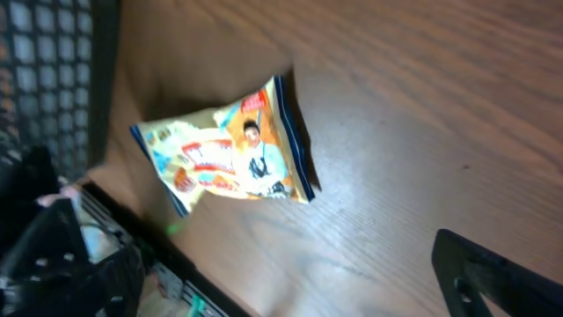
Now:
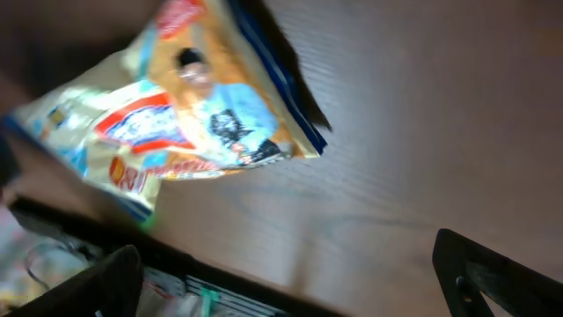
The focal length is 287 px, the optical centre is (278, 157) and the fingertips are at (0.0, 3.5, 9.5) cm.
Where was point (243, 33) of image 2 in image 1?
[282, 121]
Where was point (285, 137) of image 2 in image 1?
[289, 183]
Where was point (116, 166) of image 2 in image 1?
[181, 174]
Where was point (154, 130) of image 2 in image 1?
[215, 158]
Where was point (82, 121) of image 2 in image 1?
[176, 141]
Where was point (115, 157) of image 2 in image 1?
[182, 168]
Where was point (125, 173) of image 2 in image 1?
[184, 180]
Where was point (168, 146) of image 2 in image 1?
[218, 170]
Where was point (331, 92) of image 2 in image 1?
[325, 166]
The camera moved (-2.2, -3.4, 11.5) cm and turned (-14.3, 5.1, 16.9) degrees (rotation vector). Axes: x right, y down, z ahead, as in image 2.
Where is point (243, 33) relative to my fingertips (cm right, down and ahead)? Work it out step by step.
In image 1: (282, 121)
Lens distortion: small, but the shift is too small to rely on once the turn is undone
Depth ≈ 16.2 cm
Right of the camera = (x - centre x) * depth / focal length = (243 - 278) * 16.2 / 287 = -2.0 cm
Down from the camera = (y - centre y) * depth / focal length = (33 - 157) * 16.2 / 287 = -7.0 cm
From the fingertips = (right, down, depth) - fingertips = (-2.0, -7.0, 16.2) - (0.0, 3.5, 9.5) = (-2.0, -10.5, 6.7) cm
Between the fingers? no
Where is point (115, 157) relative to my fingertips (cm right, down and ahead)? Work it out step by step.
In image 1: (182, 168)
Lens distortion: small, but the shift is too small to rely on once the turn is undone
Depth ≈ 23.0 cm
Right of the camera = (x - centre x) * depth / focal length = (115 - 278) * 23.0 / 287 = -13.1 cm
Down from the camera = (y - centre y) * depth / focal length = (157 - 157) * 23.0 / 287 = 0.0 cm
From the fingertips = (right, down, depth) - fingertips = (-13.1, 0.0, 23.0) - (0.0, 3.5, 9.5) = (-13.1, -3.5, 13.5) cm
Between the fingers? no
